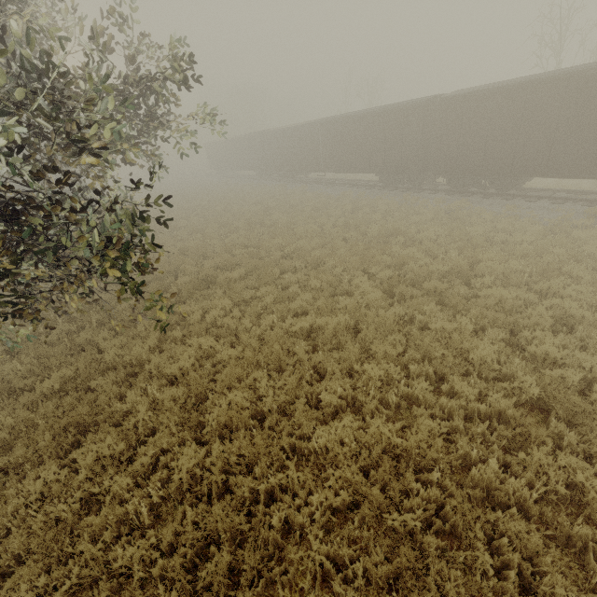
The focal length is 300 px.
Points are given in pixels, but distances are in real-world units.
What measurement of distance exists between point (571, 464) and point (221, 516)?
4.66 m

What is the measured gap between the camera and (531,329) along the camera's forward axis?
6016 mm

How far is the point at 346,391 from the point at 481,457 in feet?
7.44

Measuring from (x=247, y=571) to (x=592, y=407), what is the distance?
17.3 feet

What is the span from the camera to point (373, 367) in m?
5.61

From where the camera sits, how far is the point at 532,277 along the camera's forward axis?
8.40 meters

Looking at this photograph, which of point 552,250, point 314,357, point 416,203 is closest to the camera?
point 314,357

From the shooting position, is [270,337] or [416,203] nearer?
[270,337]

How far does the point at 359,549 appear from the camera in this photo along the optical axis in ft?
12.3

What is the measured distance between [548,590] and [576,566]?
26.7 inches

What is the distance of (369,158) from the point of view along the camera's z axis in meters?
20.1

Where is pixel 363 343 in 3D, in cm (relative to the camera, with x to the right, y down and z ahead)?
(150, 105, 691)

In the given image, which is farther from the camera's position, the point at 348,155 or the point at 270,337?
the point at 348,155

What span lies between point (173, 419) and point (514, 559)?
16.6 ft

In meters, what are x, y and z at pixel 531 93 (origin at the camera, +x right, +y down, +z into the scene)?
(9.48, -8.34, 12.16)

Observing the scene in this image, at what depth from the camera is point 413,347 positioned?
21.4ft

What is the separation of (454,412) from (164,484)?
15.9ft

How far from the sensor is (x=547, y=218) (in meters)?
12.2

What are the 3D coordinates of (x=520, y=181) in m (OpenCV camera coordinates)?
(11.55, -6.08, 15.50)

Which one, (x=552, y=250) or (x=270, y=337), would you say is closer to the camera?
(x=270, y=337)

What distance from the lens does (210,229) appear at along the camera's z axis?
1750 cm

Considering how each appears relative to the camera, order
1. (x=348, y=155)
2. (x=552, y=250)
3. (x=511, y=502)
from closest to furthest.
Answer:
(x=511, y=502) < (x=552, y=250) < (x=348, y=155)

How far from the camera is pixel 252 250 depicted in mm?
12547
